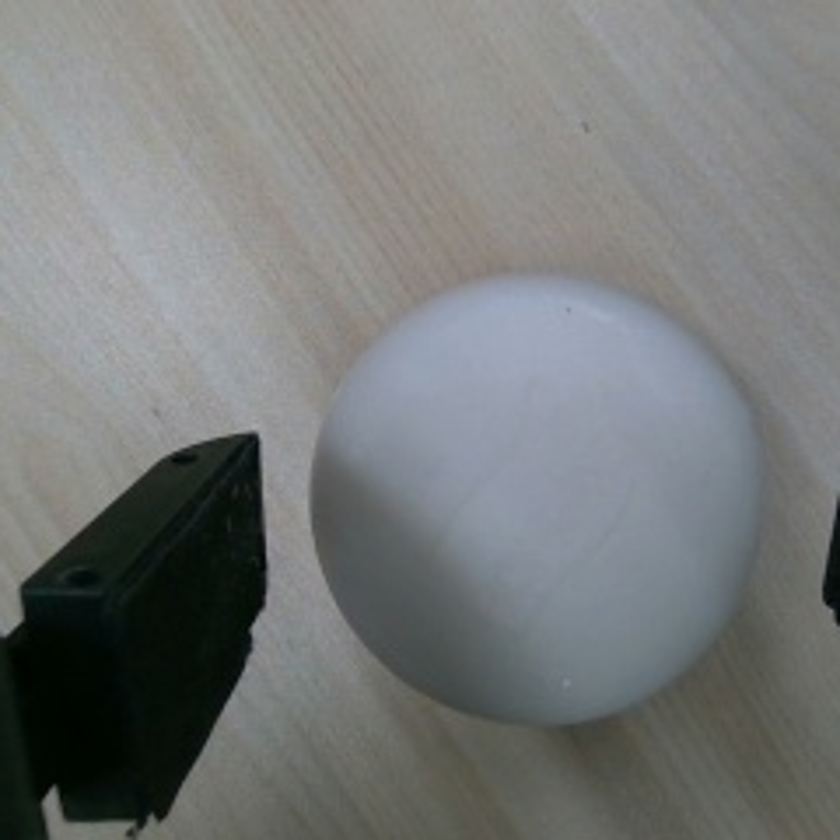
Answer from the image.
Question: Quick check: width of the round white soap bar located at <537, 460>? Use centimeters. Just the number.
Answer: 6.2

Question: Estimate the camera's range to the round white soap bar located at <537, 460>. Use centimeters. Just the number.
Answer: 10.3

